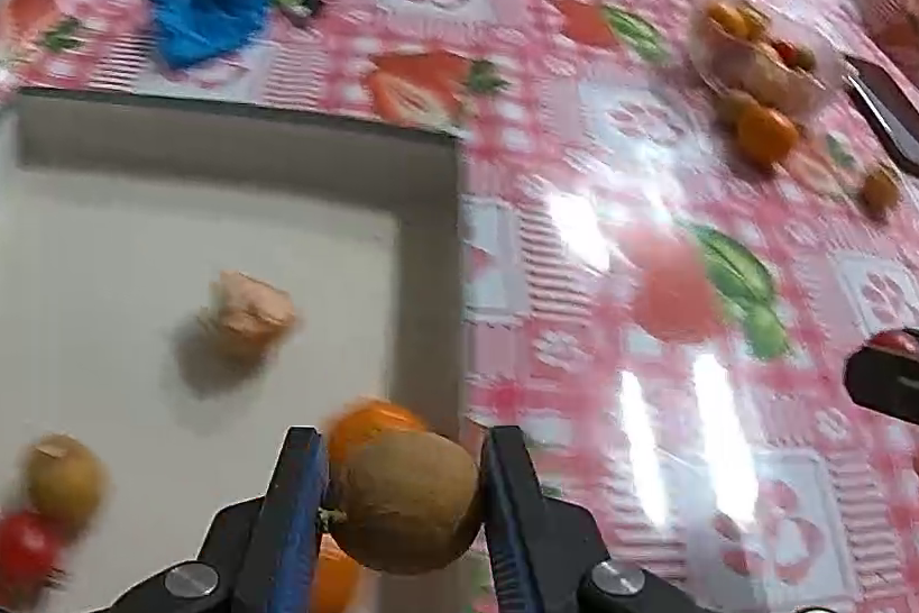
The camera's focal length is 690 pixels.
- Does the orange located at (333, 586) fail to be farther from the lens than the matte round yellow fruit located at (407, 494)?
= no
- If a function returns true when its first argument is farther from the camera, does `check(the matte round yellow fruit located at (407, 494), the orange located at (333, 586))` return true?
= no
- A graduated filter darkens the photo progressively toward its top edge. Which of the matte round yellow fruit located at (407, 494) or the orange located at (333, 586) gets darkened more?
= the matte round yellow fruit
